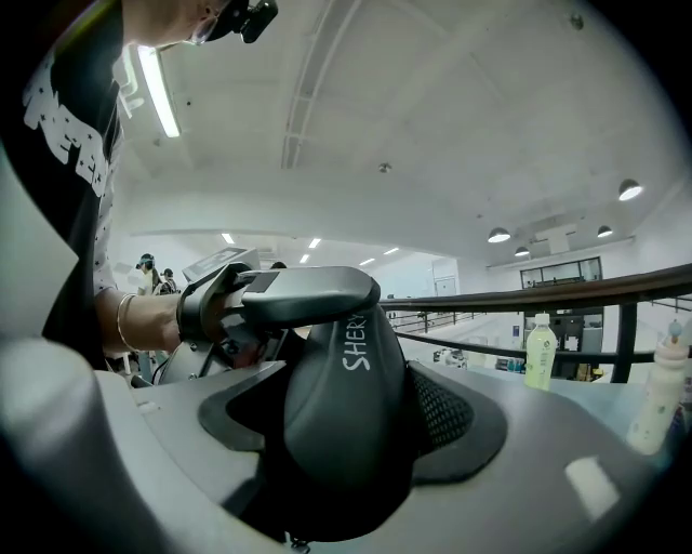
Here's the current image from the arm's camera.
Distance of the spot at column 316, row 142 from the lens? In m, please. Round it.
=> 2.1
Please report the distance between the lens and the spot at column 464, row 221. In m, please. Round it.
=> 3.9
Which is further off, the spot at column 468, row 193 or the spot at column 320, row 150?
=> spot at column 468, row 193
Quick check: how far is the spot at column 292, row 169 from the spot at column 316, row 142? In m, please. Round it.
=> 0.7
